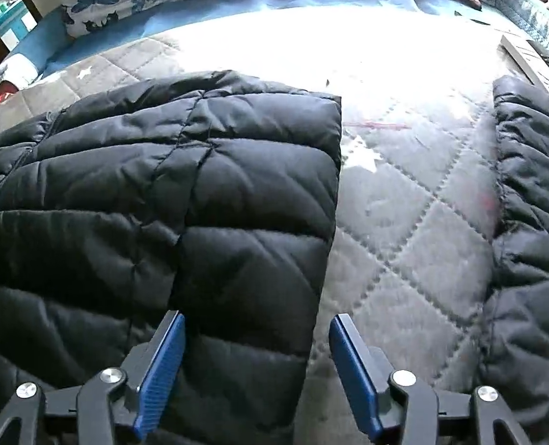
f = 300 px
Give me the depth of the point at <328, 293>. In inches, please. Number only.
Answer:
5.4
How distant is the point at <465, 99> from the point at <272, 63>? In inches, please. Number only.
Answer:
6.1
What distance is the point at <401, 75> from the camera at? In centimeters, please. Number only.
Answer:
20.1
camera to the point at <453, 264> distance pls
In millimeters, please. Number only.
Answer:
135
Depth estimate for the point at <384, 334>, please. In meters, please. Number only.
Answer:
0.125
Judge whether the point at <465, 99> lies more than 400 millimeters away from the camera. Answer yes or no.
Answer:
No
